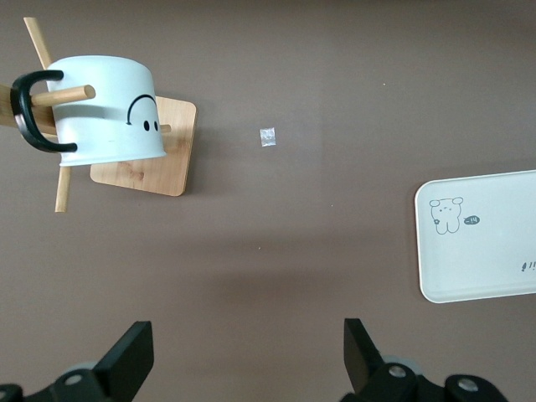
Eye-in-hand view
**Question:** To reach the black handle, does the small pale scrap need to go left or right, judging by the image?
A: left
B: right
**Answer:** A

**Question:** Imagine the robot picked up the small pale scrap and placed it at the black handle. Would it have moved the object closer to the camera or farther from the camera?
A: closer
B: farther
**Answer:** A

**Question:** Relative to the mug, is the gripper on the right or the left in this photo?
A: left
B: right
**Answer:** B

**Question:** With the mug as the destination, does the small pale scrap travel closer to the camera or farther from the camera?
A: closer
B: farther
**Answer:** A

